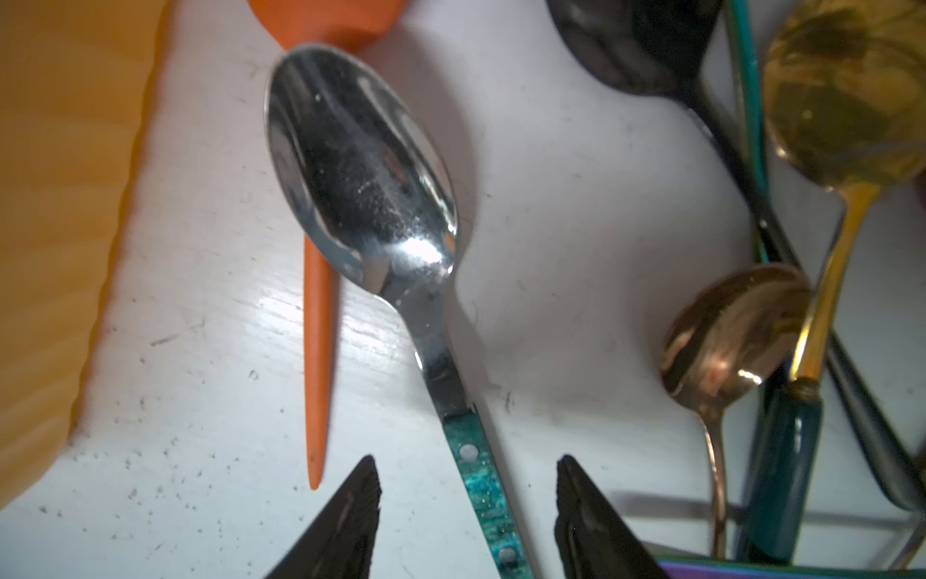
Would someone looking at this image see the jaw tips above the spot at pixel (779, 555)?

yes

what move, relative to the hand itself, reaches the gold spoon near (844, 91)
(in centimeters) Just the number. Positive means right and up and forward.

(8.5, 9.2, 2.1)

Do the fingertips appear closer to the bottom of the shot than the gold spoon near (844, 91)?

yes

